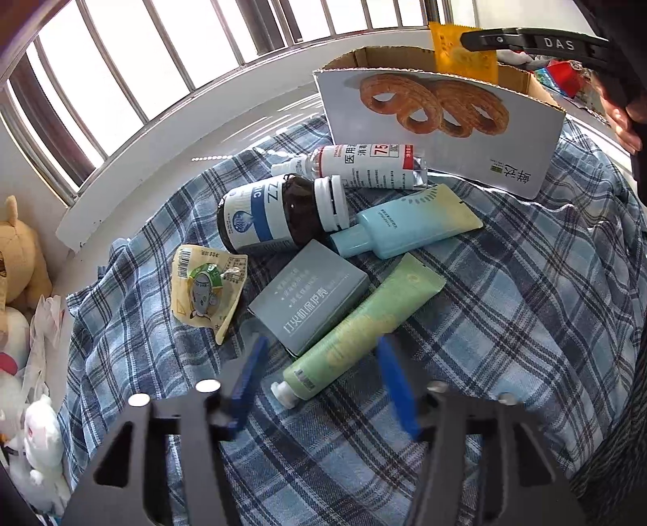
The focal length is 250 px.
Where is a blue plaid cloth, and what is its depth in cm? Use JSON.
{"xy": [506, 304], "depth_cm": 12.3}
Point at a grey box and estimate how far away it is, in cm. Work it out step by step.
Pixel: (311, 295)
Endpoints: (272, 332), (346, 260)
Apparent span = √((346 - 272)² + (332 - 260)²) = 103 px
Real span ≈ 6.1 cm
Distance = focal length × real span / apparent span = 250 × 6.1 / 103 = 14.8 cm
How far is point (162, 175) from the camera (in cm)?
36.6
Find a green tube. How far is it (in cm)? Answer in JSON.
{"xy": [364, 320], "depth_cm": 13.1}
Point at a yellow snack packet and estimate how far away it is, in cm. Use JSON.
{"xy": [206, 287], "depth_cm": 15.7}
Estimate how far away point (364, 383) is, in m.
0.13
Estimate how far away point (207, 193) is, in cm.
25.2
